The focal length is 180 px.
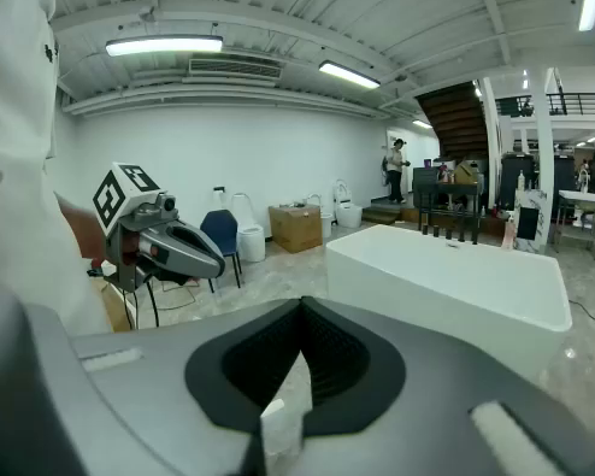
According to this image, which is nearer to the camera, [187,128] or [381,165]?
[187,128]

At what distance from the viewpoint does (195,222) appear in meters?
2.778

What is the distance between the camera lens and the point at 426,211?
2.819 m

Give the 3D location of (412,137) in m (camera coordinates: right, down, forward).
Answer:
(3.994, -3.360, 5.005)

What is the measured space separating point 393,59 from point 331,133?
195.5 cm

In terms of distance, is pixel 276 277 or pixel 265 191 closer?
pixel 276 277

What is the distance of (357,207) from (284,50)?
3.068 metres

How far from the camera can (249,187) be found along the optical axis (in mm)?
3056

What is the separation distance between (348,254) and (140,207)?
1.177 m

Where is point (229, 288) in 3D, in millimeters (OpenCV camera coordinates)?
(-774, 588, 2017)

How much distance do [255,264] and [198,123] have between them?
8.002ft

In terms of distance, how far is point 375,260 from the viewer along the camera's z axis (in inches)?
42.63

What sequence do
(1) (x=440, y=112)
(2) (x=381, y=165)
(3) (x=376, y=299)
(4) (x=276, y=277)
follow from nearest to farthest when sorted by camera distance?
1. (3) (x=376, y=299)
2. (4) (x=276, y=277)
3. (1) (x=440, y=112)
4. (2) (x=381, y=165)

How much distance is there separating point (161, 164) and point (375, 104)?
15.884 feet

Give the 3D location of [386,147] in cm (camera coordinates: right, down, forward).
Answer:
(256.4, -255.7, 448.5)

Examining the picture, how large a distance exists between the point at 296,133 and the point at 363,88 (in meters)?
1.727

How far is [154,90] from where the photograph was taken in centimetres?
161.8

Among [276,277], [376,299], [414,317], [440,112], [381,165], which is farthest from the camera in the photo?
[381,165]

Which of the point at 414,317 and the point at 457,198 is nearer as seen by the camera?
the point at 414,317

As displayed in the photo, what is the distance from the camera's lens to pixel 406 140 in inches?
191.44

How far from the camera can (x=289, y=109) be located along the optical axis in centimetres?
300.5

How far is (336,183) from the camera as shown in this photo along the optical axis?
3840mm

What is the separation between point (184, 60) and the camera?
4.971ft
